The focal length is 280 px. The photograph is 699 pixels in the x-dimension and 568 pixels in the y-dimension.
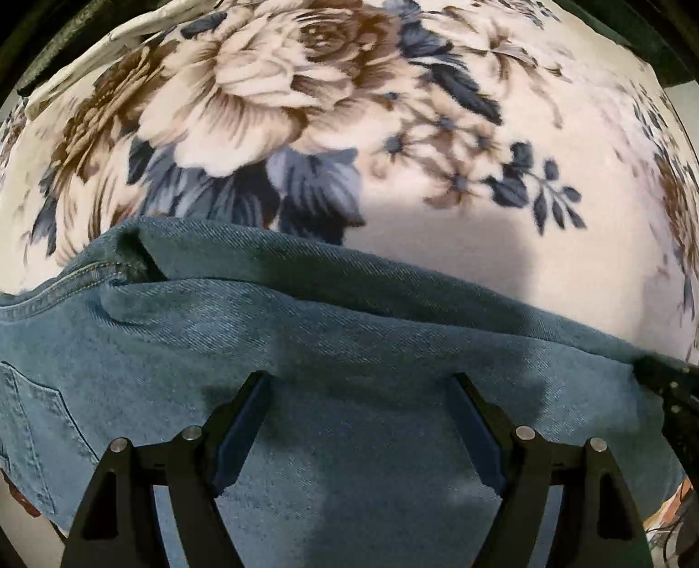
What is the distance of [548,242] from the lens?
0.141 metres

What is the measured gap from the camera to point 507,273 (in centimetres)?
13.5

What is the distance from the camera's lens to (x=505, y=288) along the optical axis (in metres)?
0.133

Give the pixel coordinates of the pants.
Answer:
[346, 356]

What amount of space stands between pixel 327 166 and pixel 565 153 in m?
0.186

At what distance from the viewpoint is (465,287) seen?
112 mm

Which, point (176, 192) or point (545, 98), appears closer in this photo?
point (176, 192)

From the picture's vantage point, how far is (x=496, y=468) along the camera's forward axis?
0.200 ft

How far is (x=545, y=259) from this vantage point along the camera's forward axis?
139 mm

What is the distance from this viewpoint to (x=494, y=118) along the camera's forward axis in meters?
0.146

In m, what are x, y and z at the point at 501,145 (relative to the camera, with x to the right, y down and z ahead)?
(0.095, -0.090, 0.144)

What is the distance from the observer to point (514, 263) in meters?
0.136

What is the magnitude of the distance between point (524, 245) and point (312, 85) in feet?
0.499

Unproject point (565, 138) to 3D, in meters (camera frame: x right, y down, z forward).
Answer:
(0.175, -0.124, 0.155)

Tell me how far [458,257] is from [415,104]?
94 millimetres

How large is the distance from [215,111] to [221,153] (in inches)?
1.30

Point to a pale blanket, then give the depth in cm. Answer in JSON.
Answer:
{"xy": [469, 246], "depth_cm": 13.4}

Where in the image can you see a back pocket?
(31,429)
